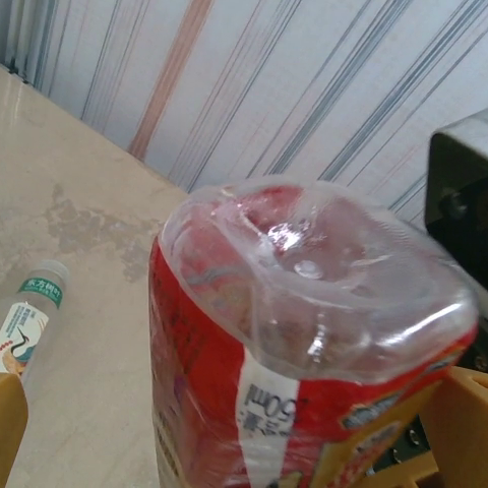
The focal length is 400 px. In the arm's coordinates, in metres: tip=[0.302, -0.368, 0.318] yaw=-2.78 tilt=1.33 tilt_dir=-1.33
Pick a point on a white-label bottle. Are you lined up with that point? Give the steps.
White-label bottle: pixel (31, 325)
Spot straight below the gripper: below the picture
Offset right in the picture ≈ -0.059 m
Offset up in the picture ≈ 0.149 m
Picture right, in the arm's axes = (cos(yaw), sin(yaw)) = (cos(-2.78), sin(-2.78)) = (-0.935, -0.354)
Picture up, in the arm's axes = (-sin(yaw), cos(yaw)) = (0.354, -0.935)
Move = offset right × picture right + offset up × picture up = -0.059 × (-0.935, -0.354) + 0.149 × (0.354, -0.935) = (0.108, -0.118) m
Target = tip + move = (0.302, -0.368) + (0.108, -0.118) = (0.410, -0.486) m
Distance to move = √(0.108² + (-0.118)²) = 0.160 m
Lined up (within 0.02 m)? 0.160 ≥ 0.02, so no
